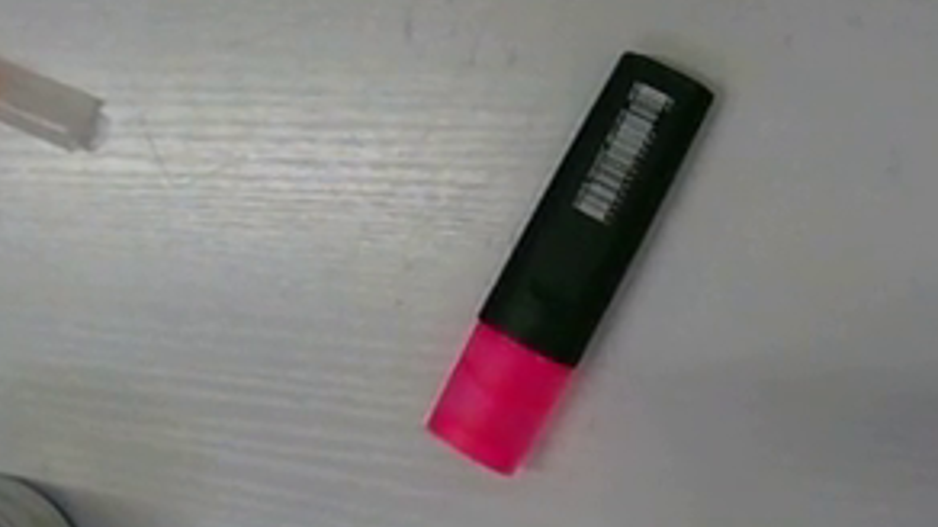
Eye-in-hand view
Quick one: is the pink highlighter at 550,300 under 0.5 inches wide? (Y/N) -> N
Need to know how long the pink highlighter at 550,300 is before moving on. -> I'd say 4.1 inches.
